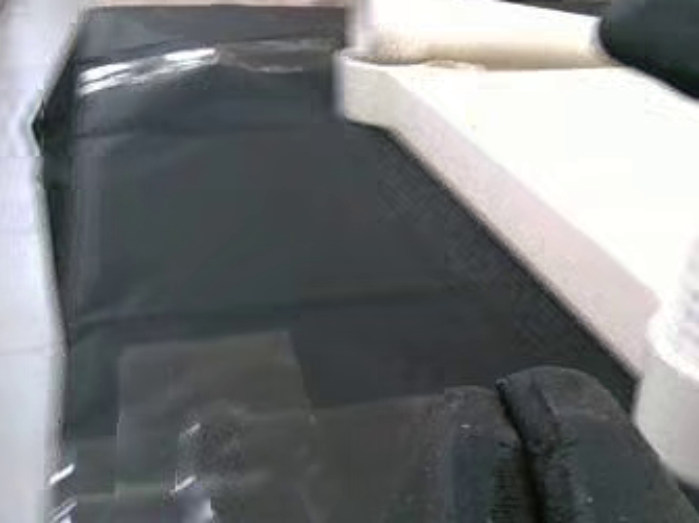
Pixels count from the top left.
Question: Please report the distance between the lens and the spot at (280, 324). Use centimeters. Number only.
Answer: 28.9

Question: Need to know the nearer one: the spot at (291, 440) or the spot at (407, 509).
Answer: spot at (407, 509)

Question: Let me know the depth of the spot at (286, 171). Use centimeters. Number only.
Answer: 40.7

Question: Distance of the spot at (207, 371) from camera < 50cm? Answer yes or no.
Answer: yes

